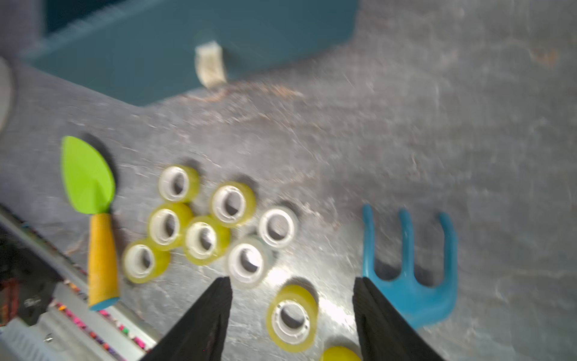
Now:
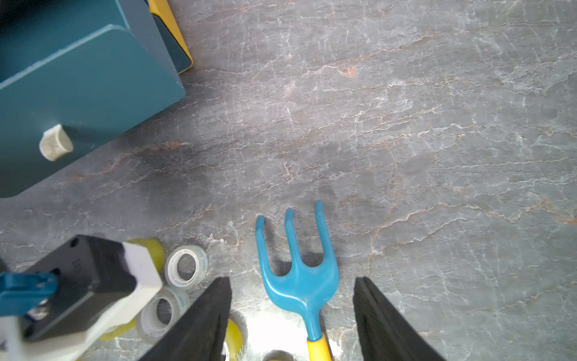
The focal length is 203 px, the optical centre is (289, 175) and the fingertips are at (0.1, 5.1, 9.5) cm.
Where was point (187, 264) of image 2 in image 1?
[277, 224]
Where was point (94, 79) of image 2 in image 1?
out of view
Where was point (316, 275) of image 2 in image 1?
[426, 296]
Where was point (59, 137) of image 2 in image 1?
[217, 61]
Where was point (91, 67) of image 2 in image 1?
out of view
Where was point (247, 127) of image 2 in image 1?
[376, 95]
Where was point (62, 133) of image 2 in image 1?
[221, 56]
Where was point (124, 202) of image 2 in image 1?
[224, 138]
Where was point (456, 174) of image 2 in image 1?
out of view
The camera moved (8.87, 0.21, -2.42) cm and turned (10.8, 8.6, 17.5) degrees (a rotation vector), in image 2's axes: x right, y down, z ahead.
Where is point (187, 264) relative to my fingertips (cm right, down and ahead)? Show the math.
In image 1: (277, 224)
Lens distortion: small
With the camera's turn undone = (277, 224) rotated by (-10.8, -8.6, -17.5) degrees = (267, 274)
Parallax in x = 267 - 187 = 80 px
Pixels from centre = 267 - 289 = -22 px
Depth = (focal length * move right - pixels from centre * move ahead) / parallax = (203 * 8.87 - (-22) * (-2.42)) / 80 = (1800.61 - 53.24) / 80 = 1747.37 / 80 = 21.8 cm
Right of the camera: about -11.0 cm
Down from the camera: about 9.0 cm
Offset = (right, down, depth) - fingertips = (-11.0, 9.0, 21.8) - (0.1, 5.1, 9.5) = (-11.1, 3.9, 12.3) cm
Between the fingers? no
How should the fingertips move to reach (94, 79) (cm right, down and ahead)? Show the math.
In image 1: out of view, so can't triangulate
Depth: about 13.3 cm
Right of the camera: about -12.9 cm
Down from the camera: about -5.9 cm
Offset = (right, down, depth) - fingertips = (-12.9, -5.9, 13.3) - (0.1, 5.1, 9.5) = (-13.0, -11.0, 3.8) cm
Between the fingers? no
